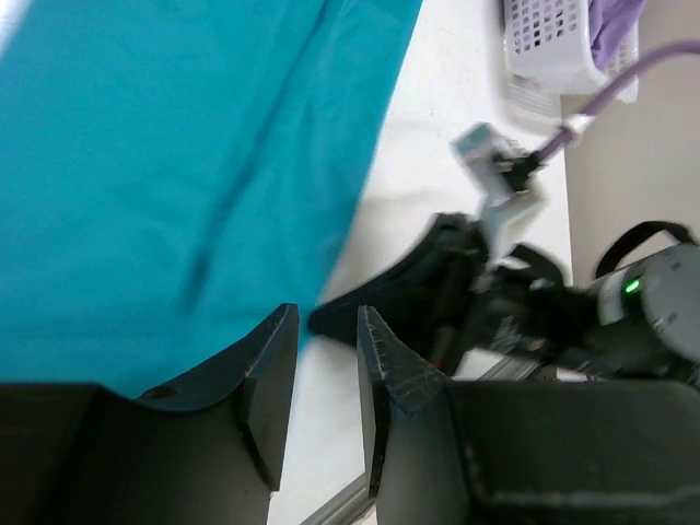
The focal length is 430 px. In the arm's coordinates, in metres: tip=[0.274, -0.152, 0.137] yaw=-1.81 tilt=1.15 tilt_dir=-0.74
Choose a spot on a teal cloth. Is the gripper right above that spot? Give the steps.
Teal cloth: pixel (164, 164)
Spot straight below the gripper: (165, 303)
Error right in the picture ≈ -0.004 m
Error up in the picture ≈ 0.076 m
Picture right, in the arm's axes = (cos(yaw), sin(yaw)) = (cos(-1.81), sin(-1.81)) = (-0.237, -0.972)
Picture up, in the arm's axes = (-sin(yaw), cos(yaw)) = (0.972, -0.237)
Move = error right × picture right + error up × picture up = -0.004 × (-0.237, -0.972) + 0.076 × (0.972, -0.237) = (0.075, -0.014) m
Target = tip + move = (0.274, -0.152) + (0.075, -0.014) = (0.349, -0.166) m
Distance to move = √(0.075² + (-0.014)²) = 0.076 m
Lined up (within 0.02 m)? 0.076 ≥ 0.02, so no
